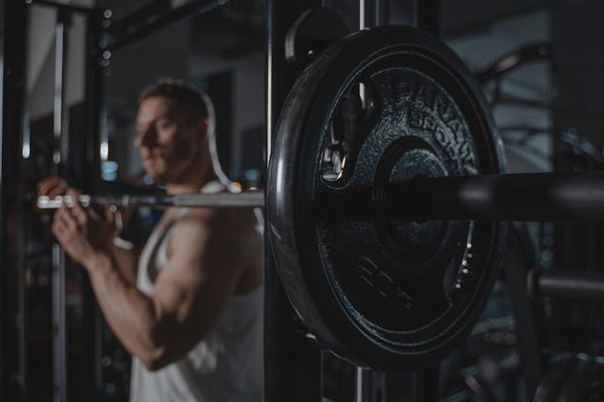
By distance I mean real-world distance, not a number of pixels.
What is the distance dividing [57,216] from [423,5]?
32.0 inches

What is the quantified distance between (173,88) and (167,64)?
1989mm

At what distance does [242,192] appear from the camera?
71cm

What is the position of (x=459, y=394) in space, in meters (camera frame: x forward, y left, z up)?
(2.72, -0.74, -0.91)

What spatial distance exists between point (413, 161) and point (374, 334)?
0.61 feet

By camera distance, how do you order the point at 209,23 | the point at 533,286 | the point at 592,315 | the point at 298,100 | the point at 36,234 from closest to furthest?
the point at 298,100 < the point at 533,286 < the point at 592,315 < the point at 36,234 < the point at 209,23

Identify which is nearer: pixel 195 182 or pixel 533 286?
pixel 533 286

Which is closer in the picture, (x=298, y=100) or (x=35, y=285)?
(x=298, y=100)

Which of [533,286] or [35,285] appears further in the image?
[35,285]

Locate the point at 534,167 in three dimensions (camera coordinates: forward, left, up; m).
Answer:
(5.49, -2.19, 0.32)

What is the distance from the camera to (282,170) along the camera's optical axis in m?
0.50

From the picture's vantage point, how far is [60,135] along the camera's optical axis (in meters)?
1.44

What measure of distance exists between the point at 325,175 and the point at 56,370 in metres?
1.13

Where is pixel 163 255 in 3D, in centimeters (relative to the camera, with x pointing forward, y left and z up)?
(127, 30, -12)

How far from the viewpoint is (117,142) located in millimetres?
4827

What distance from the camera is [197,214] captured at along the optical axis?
117cm

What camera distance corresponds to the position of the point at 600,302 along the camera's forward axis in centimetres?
246

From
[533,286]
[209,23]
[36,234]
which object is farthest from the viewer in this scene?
[209,23]

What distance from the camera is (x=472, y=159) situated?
0.69m

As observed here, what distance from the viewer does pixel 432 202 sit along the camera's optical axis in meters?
0.56

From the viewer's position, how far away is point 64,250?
1385mm

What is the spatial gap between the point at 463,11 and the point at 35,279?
318 centimetres

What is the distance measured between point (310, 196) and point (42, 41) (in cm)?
315
